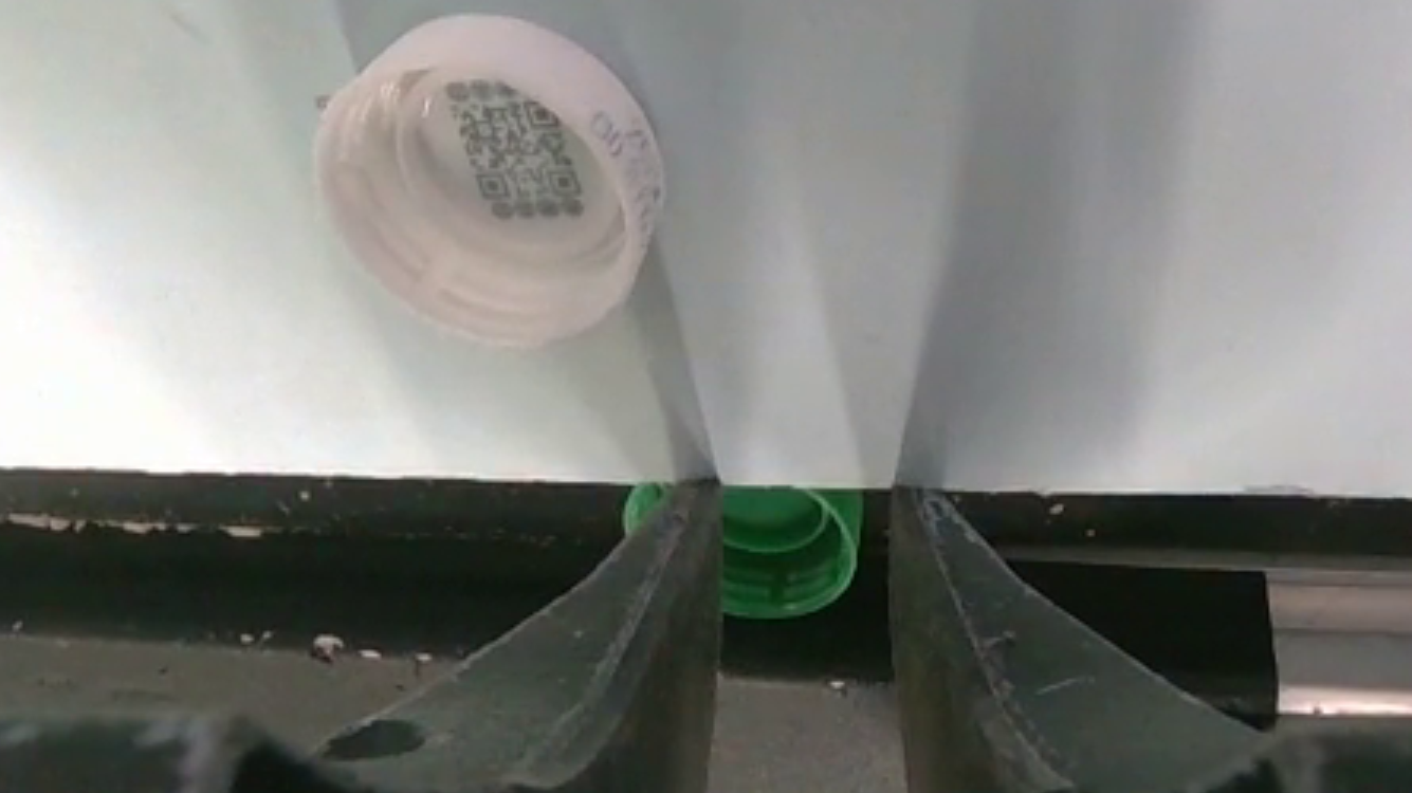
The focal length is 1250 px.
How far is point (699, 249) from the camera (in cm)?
12.3
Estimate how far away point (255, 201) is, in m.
0.130
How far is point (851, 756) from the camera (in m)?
0.174
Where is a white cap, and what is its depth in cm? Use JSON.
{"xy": [493, 182], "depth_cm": 12.1}
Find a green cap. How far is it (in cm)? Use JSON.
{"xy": [788, 540], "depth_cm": 16.0}
